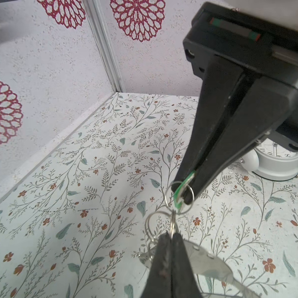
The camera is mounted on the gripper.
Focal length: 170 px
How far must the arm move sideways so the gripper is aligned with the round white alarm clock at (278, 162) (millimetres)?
Right 217 millimetres
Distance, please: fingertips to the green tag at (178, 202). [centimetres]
2.2 centimetres
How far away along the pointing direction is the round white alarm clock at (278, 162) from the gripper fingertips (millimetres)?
217 millimetres
